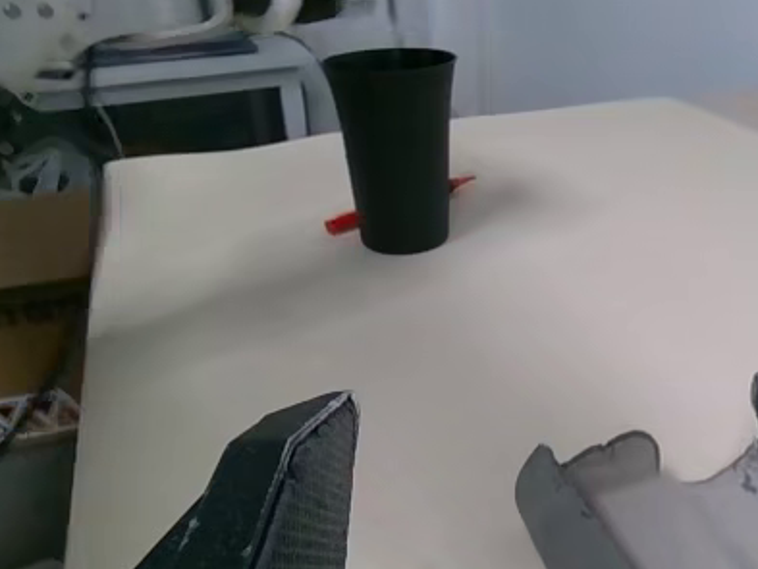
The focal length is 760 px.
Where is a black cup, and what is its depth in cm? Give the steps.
Position in the image: (398, 176)
Edges: (346, 151), (448, 151)
Size in pixels = 448 - 346 = 102 px
Actual size ≈ 6.0 cm
Depth = focal length × actual size / size in pixels = 760 × 6.0 / 102 = 44.7 cm
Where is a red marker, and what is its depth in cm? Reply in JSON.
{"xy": [342, 224], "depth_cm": 51.9}
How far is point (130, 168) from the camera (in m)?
0.654
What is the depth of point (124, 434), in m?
0.335
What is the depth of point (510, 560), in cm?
26.4
